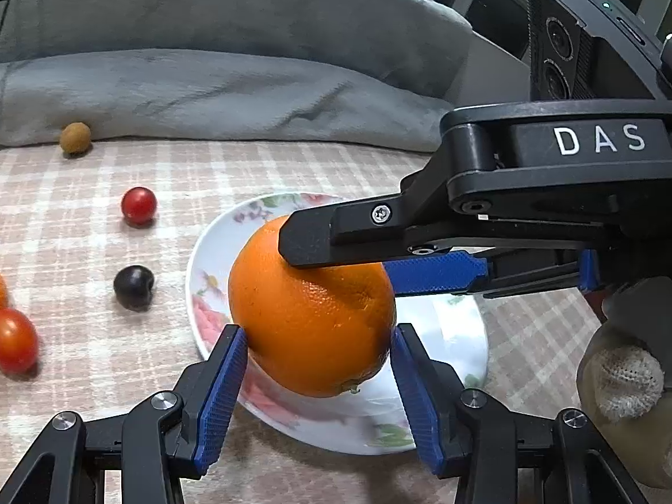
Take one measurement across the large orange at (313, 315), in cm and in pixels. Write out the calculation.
Actual size ≈ 6.4 cm
Edge pixels: (230, 274), (386, 352)
Size in the image = √((386 - 230)² + (352 - 274)²) = 174 px
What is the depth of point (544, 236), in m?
0.072
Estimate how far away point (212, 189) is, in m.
0.271
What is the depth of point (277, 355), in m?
0.117
